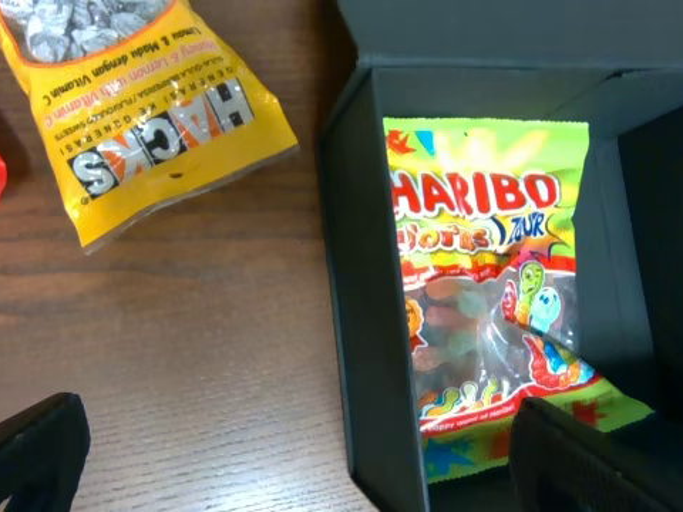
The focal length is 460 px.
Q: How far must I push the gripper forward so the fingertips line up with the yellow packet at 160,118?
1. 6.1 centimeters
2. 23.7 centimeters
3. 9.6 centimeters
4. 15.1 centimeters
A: 4
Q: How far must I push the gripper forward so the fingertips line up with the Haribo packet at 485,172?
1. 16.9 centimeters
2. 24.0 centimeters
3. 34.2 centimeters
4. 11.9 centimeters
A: 1
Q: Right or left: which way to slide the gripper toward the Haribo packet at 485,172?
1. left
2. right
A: 2
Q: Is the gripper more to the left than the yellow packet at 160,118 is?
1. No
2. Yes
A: 1
